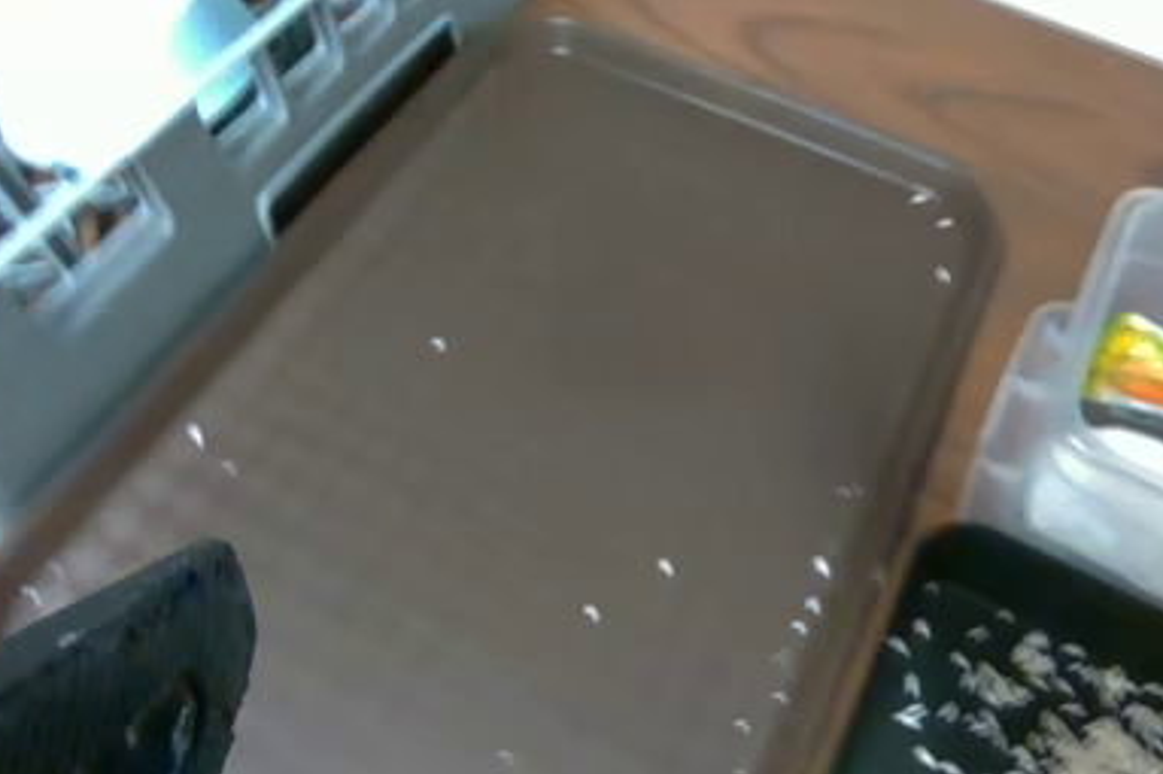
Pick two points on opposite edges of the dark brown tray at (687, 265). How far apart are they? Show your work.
Actual size ≈ 30.1 cm
Opposite edges: (196, 346), (875, 585)
Size in the image = √((875 − 196)² + (585 − 346)²) = 720 px
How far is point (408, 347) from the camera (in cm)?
43.6
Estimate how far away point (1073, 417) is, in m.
0.346
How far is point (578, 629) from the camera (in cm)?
37.2
